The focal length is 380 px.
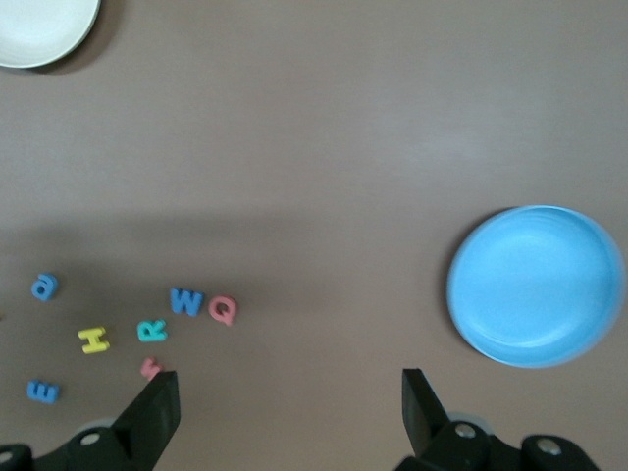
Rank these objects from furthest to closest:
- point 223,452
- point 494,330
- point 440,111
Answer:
point 223,452 → point 494,330 → point 440,111

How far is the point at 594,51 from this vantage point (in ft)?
1.406

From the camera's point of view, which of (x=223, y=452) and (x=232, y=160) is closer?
(x=232, y=160)

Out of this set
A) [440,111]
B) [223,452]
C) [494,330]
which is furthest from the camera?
[223,452]

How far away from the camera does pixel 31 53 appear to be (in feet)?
1.430

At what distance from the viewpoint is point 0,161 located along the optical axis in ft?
1.540

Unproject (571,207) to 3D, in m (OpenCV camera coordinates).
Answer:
(0.310, -0.036, 0.456)

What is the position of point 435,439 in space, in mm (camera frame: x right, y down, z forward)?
(33, 56, 104)

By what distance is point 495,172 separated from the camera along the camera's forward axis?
1.486 feet

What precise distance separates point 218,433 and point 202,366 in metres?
0.099

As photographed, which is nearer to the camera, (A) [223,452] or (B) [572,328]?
(B) [572,328]

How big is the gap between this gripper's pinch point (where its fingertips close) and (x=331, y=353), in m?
0.344

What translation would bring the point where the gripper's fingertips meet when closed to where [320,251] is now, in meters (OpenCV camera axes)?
(0.016, -0.042, 0.310)

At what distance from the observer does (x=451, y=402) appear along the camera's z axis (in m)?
0.499

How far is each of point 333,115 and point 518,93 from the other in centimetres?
21.7

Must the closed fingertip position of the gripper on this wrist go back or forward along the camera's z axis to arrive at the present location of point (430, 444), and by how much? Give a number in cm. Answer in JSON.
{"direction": "back", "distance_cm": 6.2}

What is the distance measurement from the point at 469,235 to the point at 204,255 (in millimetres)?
327

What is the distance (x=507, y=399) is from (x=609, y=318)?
0.160m

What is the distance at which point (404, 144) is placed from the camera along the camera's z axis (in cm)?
45.1

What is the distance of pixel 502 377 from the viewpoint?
492 mm

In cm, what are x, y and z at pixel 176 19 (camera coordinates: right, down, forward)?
(-16.3, -25.4, 43.8)

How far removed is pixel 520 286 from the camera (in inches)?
18.47

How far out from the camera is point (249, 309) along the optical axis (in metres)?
0.489

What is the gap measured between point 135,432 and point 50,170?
0.472m

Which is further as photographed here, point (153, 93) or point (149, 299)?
point (149, 299)

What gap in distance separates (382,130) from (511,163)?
0.524 ft

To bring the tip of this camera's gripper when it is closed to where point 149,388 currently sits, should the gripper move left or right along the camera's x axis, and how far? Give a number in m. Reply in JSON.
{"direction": "left", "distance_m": 0.047}
